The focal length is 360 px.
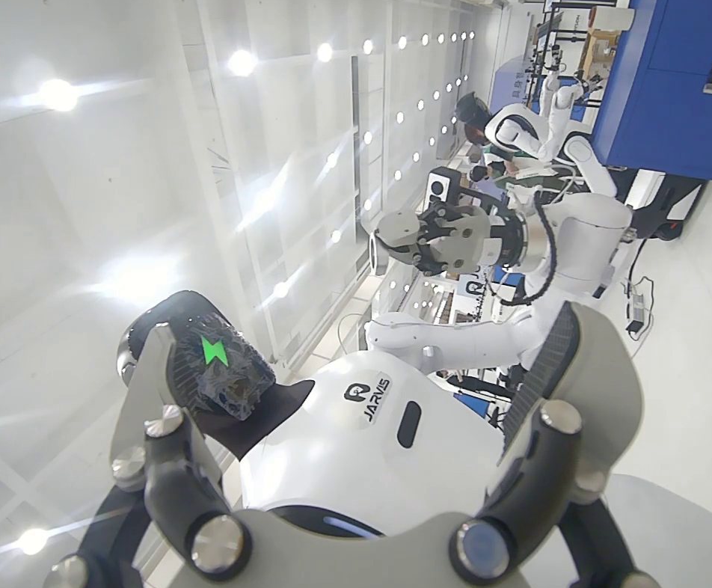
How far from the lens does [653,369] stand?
2.02 meters

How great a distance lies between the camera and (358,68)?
231.05 inches

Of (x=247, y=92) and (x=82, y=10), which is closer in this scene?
(x=82, y=10)

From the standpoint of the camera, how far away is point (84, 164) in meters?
2.98

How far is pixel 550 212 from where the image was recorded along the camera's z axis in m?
0.42

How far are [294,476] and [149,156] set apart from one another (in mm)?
3914

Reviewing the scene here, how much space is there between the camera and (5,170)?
2.54 m

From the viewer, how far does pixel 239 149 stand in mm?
4310

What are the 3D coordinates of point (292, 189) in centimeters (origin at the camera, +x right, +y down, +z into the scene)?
(-83.2, -149.8, 513.3)

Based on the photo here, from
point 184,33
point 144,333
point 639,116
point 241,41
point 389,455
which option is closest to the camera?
point 389,455

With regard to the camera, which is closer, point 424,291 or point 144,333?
point 144,333

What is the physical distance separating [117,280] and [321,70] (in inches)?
160.39

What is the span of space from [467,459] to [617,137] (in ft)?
4.17

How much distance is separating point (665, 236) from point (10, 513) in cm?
542.8

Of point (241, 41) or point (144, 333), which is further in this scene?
point (241, 41)

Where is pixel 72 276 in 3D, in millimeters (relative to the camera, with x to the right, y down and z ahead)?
(-2520, -164, 3043)

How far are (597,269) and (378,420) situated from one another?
0.32 meters

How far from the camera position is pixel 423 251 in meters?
0.41

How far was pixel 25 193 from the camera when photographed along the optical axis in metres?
2.67

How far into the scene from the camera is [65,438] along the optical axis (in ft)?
10.37

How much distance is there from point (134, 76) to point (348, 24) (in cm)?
372.0

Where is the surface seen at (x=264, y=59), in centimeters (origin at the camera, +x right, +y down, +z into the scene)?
(-109.2, -291.4, 438.4)

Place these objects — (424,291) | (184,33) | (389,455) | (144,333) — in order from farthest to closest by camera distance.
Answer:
(424,291)
(184,33)
(144,333)
(389,455)
